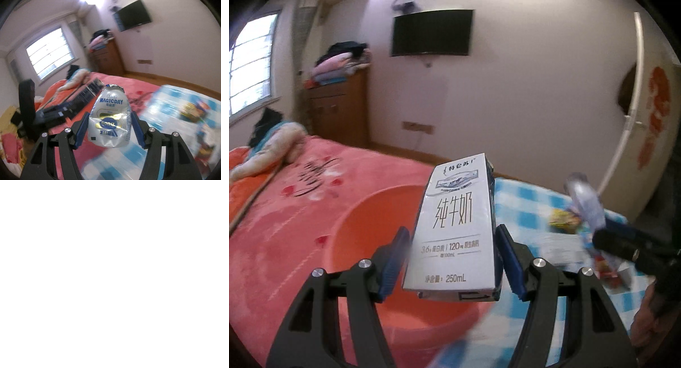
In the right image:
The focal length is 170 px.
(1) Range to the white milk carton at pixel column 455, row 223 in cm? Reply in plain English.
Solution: It's 10.6 cm away.
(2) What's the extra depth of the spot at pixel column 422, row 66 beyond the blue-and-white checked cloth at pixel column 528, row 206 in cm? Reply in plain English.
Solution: Approximately 80.3 cm.
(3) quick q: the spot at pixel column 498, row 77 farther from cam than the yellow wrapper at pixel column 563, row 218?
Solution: yes
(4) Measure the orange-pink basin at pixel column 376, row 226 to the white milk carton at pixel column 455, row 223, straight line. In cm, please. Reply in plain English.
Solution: Best guess: 18.8 cm.
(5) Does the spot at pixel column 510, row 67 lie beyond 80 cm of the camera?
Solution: yes
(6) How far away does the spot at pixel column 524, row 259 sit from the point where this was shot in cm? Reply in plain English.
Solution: Around 7.6 cm.
